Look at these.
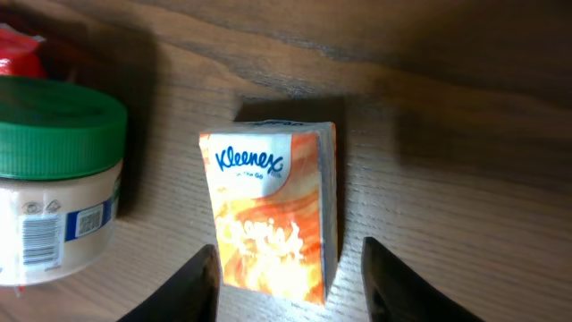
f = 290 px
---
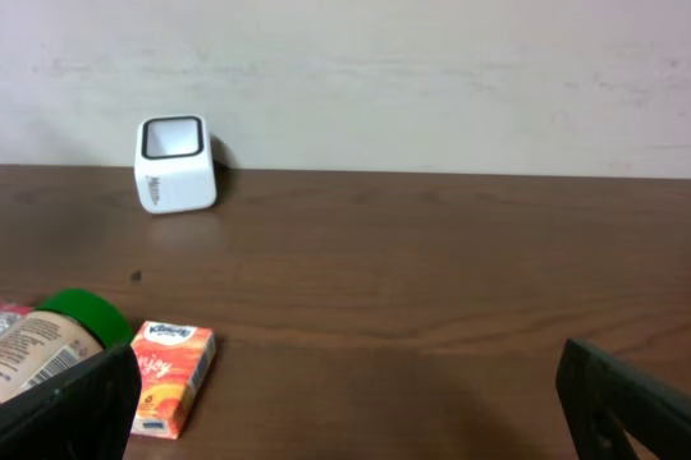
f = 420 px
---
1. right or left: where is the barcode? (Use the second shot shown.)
left
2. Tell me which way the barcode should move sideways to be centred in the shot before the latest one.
right
